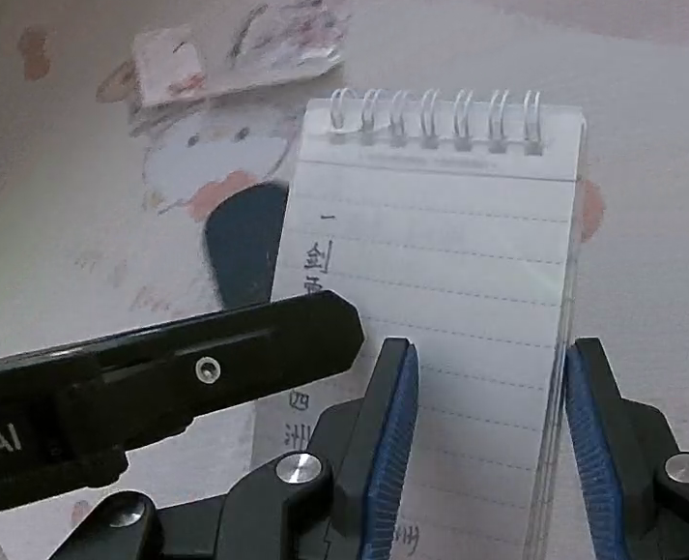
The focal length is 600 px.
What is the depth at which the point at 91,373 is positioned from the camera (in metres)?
0.098

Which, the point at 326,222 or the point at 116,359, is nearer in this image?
the point at 116,359

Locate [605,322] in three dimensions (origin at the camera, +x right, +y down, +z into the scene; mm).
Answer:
(108, 20, 232)

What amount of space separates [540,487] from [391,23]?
0.924 feet

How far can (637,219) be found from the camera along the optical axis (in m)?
0.252

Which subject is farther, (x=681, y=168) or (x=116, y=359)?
(x=681, y=168)

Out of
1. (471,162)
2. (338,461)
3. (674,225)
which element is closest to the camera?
(338,461)

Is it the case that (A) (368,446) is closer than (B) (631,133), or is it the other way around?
(A) (368,446)

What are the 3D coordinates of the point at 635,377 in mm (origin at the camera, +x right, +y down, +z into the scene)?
(114, 42, 217)

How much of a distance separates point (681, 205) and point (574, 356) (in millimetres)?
189

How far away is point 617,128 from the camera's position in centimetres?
27.4

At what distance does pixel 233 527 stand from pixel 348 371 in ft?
0.210

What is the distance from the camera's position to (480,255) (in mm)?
125

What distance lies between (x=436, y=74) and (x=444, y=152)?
0.184 meters

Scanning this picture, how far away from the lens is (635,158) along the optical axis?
0.268m

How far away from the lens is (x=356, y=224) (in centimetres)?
14.1

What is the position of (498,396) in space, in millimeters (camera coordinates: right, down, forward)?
(31, 24, 119)

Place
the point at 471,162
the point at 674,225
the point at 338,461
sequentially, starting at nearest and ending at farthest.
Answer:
the point at 338,461, the point at 471,162, the point at 674,225

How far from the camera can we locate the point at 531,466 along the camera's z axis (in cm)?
11.3

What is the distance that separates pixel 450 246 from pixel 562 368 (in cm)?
3.6

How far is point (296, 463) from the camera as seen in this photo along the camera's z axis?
3.39 inches

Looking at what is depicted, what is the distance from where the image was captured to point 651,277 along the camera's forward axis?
23.7 cm

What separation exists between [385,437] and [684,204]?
0.750 feet
